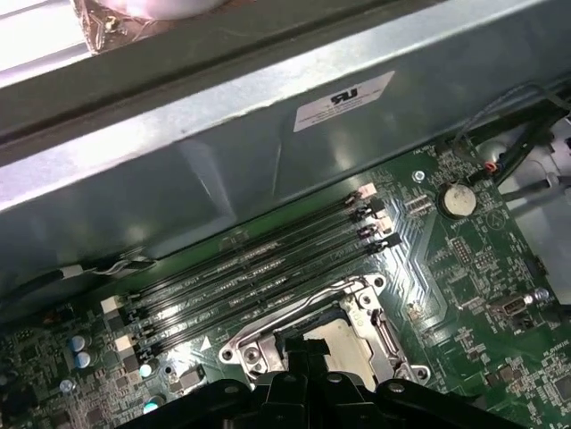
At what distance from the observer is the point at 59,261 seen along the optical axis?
0.133 metres

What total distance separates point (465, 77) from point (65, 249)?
0.516ft

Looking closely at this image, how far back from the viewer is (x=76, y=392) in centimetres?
18.7

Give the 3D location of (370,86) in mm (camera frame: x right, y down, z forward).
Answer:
(25, -38, 101)

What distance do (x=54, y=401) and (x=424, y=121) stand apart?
0.239m

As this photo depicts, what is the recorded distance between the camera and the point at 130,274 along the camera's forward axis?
198 millimetres

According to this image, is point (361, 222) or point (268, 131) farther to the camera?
point (361, 222)

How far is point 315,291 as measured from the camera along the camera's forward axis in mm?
202

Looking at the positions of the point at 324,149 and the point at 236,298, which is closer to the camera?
the point at 324,149

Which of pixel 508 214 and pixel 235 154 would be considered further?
pixel 508 214

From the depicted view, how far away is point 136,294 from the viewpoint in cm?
19.3

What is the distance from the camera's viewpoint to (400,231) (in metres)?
0.213

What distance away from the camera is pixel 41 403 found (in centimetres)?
18.5

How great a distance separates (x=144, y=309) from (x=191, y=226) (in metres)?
0.061

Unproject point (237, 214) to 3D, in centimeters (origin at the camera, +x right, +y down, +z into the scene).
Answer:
(-2.5, -0.2, 18.4)

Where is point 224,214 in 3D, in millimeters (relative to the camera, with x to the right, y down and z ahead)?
(-30, -2, 172)

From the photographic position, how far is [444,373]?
0.659ft

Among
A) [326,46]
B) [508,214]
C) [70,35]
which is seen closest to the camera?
[326,46]

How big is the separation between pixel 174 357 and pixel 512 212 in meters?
0.234

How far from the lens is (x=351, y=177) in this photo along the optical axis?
0.214 meters

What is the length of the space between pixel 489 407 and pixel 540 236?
115mm

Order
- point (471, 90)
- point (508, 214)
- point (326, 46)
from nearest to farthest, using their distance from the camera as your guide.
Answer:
1. point (326, 46)
2. point (471, 90)
3. point (508, 214)

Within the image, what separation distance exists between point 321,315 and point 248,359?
0.152 feet
